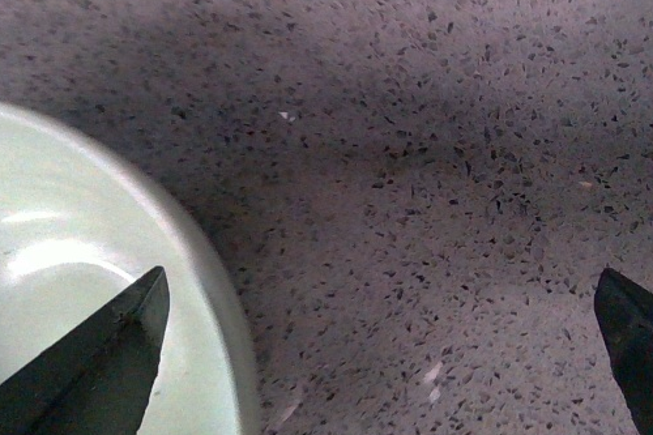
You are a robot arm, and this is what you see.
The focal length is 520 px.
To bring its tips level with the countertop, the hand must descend 44 millimeters.
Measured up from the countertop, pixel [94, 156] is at 57 millimeters.
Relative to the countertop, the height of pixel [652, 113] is 0 millimeters.
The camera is 145 millimeters above the countertop.
